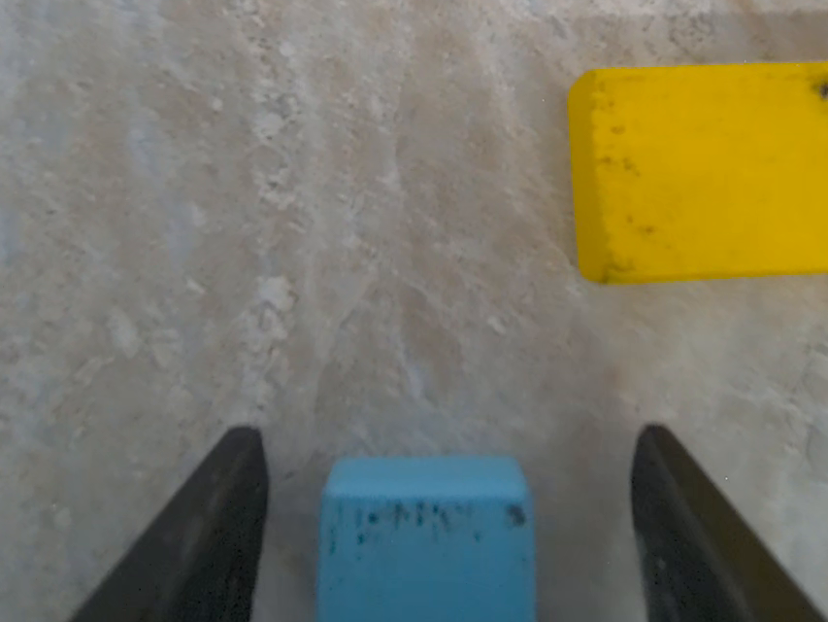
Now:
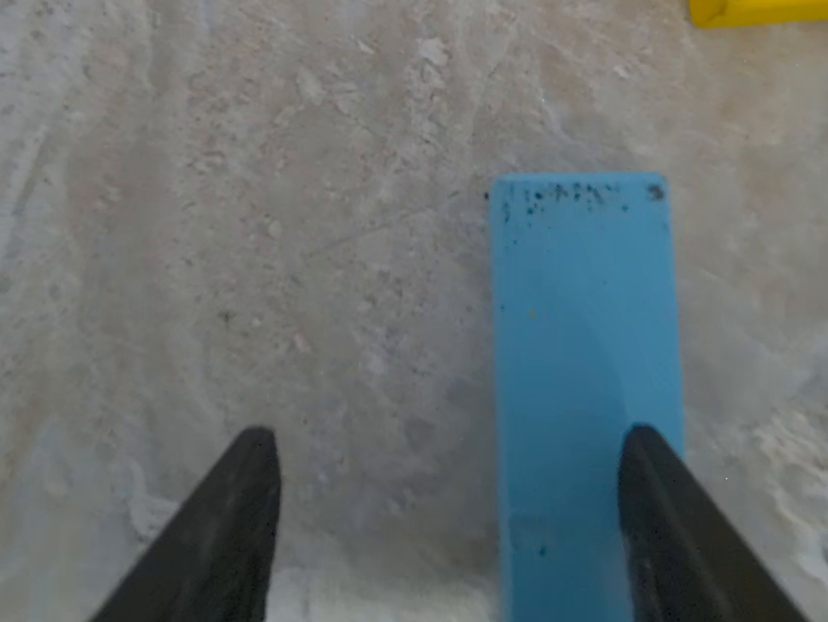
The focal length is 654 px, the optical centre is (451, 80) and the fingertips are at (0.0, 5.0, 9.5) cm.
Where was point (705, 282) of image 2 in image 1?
[583, 595]
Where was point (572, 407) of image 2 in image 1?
out of view
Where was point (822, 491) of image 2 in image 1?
out of view
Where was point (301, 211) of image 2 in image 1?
[98, 495]
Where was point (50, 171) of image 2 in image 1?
out of view
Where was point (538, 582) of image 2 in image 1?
out of view
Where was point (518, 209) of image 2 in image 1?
[347, 536]
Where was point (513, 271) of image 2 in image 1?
[337, 619]
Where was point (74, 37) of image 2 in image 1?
out of view
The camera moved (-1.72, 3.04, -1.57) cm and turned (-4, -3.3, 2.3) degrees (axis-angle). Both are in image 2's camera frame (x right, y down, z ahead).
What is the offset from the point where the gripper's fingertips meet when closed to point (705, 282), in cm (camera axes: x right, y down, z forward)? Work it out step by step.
Same point in image 1: (583, 595)
Lens distortion: small
With the camera's turn undone = (583, 595) rotated by (4, 3.3, -2.3) degrees = (634, 525)
Disparity in y = 525 - 282 = 243 px
Pixels from centre = 525 - 80 = 445 px
Depth = (focal length * move down - pixels from centre * move ahead) / disparity = (654 * 3.04 - 445 * (-1.57)) / 243 = (1988.16 - (-698.65)) / 243 = 2686.81 / 243 = 11.1 cm
Right of the camera ~ 4.3 cm
Down from the camera ~ 3.2 cm
From the fingertips = (right, down, depth) - fingertips = (4.3, 3.2, 11.1) - (0.0, 5.0, 9.5) = (4.3, -1.8, 1.6) cm
Would the fingertips close on that exact spot? no
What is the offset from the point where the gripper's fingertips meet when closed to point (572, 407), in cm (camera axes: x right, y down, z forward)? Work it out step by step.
Same point in image 1: out of view, so can't triangulate
Depth ~ 9.7 cm
Right of the camera ~ 1.8 cm
Down from the camera ~ 4.5 cm
From the fingertips = (right, down, depth) - fingertips = (1.8, 4.5, 9.7) - (0.0, 5.0, 9.5) = (1.8, -0.5, 0.2) cm
Would the fingertips close on that exact spot? yes
